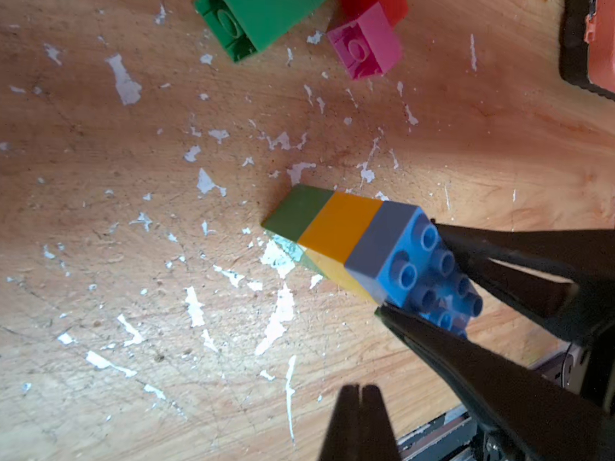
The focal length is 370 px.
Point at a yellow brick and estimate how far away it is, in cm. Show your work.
Location: (332, 236)
Endpoints: (320, 253), (357, 195)
Span in the image = √((357 − 320)² + (253 − 195)²) = 69 px
Real span ≈ 2.9 cm
Distance from the camera = focal length × real span / span in the image = 370 × 2.9 / 69 = 15.6 cm
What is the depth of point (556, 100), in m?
0.398
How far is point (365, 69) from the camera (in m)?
0.218
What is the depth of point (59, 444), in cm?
15.5
